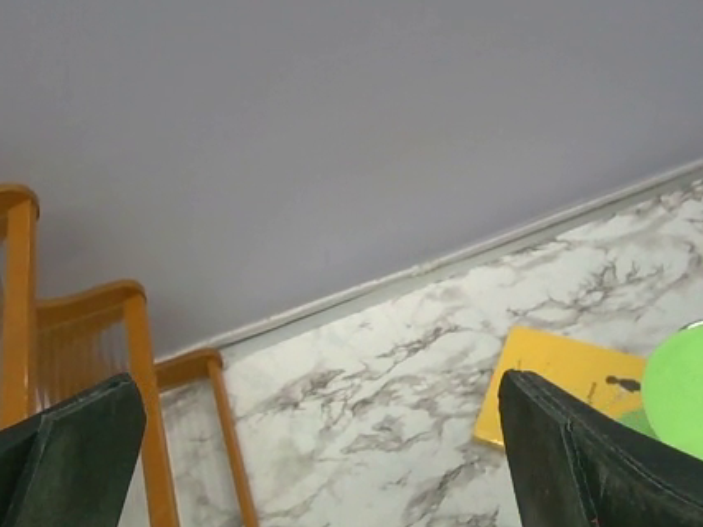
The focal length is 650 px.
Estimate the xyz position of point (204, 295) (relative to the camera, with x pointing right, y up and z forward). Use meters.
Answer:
(-0.165, -0.037, 0.729)

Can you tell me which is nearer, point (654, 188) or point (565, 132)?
point (565, 132)

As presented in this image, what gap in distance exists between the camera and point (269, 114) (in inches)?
24.11

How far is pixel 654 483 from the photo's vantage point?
80 mm

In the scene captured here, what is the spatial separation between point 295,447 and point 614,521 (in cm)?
60.6

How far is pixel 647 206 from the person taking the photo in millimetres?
843

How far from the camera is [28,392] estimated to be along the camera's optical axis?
1.282ft

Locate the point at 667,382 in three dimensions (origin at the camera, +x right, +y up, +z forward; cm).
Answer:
(14.3, -5.4, 28.8)

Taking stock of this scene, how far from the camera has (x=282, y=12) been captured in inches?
21.85

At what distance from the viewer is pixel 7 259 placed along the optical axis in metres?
0.476

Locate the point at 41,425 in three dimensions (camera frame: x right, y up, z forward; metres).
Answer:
(-0.051, -0.027, 0.104)

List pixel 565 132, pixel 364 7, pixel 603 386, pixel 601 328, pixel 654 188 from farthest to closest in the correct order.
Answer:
pixel 654 188 > pixel 565 132 > pixel 601 328 > pixel 603 386 > pixel 364 7

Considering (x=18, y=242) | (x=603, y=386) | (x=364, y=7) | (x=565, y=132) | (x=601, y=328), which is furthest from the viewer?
(x=565, y=132)

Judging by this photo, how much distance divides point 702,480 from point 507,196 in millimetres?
752

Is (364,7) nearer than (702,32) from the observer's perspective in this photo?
Yes

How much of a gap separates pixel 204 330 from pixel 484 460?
355 millimetres

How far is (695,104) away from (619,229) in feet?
0.614

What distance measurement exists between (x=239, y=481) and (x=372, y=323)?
0.244 metres

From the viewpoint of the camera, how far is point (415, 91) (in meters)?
0.657

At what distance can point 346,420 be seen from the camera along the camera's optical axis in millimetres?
678

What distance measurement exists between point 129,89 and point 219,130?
0.089 m

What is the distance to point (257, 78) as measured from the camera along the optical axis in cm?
58.4

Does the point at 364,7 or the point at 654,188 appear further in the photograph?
the point at 654,188
